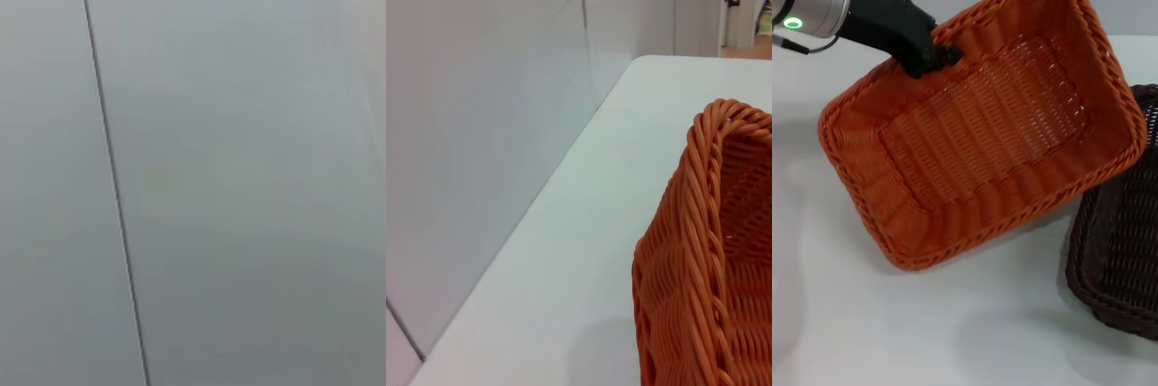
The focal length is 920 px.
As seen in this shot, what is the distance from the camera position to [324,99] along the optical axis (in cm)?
115.7

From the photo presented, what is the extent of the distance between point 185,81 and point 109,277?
263 millimetres

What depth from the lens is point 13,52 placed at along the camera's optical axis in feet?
2.603

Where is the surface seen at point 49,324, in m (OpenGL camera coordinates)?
(-0.112, -0.103, -0.722)

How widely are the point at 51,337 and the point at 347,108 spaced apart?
607 millimetres

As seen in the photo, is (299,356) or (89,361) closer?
(89,361)

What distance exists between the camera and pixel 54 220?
0.761m

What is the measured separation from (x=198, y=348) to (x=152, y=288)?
0.072m

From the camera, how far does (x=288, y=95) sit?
1.096 m

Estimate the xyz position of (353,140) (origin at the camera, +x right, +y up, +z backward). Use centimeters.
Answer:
(20.6, 6.7, -117.7)

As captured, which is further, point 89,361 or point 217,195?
point 217,195

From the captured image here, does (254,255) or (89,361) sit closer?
(89,361)

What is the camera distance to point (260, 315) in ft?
3.003

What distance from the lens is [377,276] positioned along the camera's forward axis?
1108mm

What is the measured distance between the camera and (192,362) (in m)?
0.822

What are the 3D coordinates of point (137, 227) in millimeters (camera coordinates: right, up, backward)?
(-50, -31, -830)

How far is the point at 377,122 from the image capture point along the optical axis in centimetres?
124.8

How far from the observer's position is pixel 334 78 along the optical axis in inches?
47.12

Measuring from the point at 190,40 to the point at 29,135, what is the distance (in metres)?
0.277

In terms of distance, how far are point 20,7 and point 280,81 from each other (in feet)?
1.226

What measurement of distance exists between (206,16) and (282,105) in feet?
0.458
